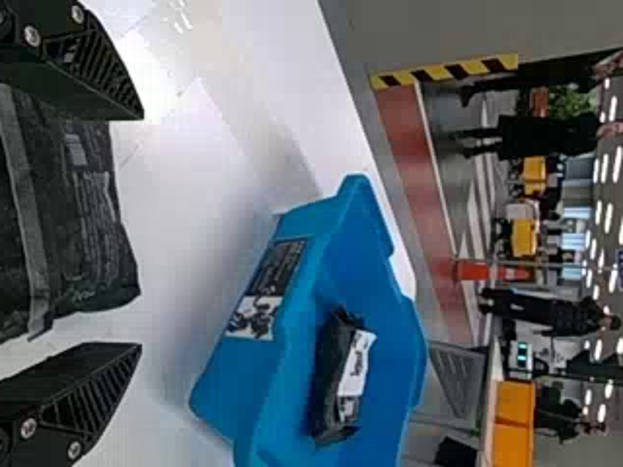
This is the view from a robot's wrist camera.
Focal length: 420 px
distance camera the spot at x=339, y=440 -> 44 centimeters
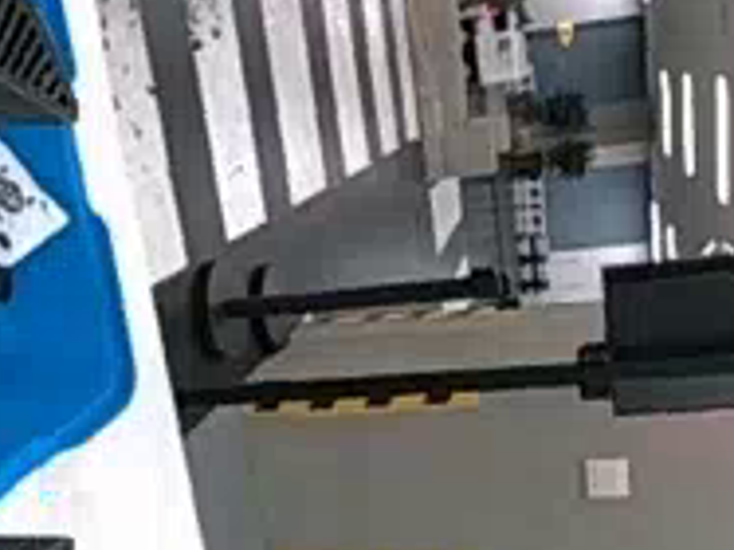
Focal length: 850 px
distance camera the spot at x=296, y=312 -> 264 centimeters
